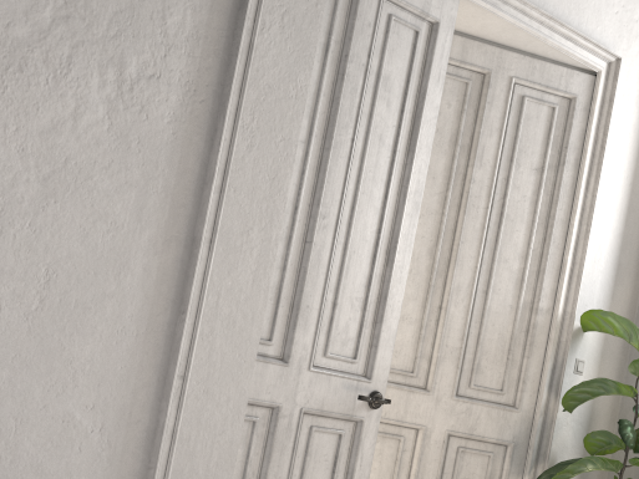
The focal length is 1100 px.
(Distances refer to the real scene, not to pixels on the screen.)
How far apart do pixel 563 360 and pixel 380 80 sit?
1824mm

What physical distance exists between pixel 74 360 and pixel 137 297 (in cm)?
33

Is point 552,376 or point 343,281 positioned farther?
point 552,376

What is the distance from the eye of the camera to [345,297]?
4.68m

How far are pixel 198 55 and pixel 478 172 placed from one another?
1925mm

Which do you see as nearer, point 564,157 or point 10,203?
point 10,203

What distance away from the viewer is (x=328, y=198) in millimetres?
4556

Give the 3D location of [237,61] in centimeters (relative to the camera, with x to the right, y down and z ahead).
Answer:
(-31, -66, 412)

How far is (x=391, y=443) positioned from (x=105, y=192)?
218 cm

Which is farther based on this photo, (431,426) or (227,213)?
(431,426)

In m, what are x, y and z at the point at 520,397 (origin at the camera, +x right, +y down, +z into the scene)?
(0.99, 0.79, 5.54)

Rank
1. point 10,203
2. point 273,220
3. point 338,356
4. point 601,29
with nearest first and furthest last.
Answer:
point 10,203 → point 273,220 → point 338,356 → point 601,29

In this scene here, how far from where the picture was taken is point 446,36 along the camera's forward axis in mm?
5003

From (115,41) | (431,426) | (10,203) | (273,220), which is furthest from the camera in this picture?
(431,426)

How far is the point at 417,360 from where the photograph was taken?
17.6 ft

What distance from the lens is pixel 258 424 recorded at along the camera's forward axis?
4365mm

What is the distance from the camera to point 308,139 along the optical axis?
177 inches

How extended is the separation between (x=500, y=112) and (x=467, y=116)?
6.6 inches

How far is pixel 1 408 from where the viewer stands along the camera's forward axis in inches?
141

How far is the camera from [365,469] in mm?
4775

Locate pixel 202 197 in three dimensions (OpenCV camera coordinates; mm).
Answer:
(-435, -156, 4091)

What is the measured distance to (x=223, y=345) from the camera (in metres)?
4.19

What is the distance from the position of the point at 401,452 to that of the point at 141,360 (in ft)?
5.97
